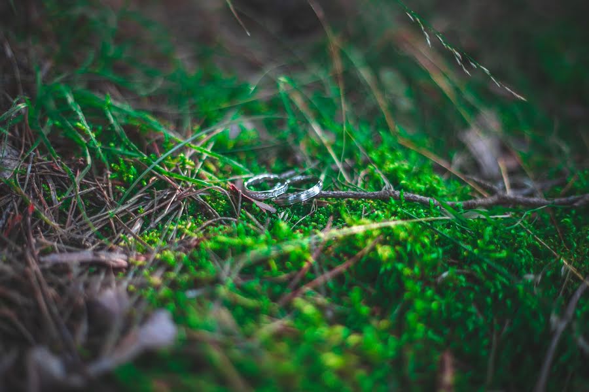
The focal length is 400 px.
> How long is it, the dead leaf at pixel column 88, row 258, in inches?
close to 1.2 in
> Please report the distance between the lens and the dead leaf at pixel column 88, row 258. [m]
Approximately 0.138 m.
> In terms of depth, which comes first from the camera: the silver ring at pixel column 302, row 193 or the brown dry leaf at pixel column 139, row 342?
The nearer one is the brown dry leaf.
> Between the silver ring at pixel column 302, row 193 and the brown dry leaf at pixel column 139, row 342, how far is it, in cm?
The distance is about 8.6 cm.
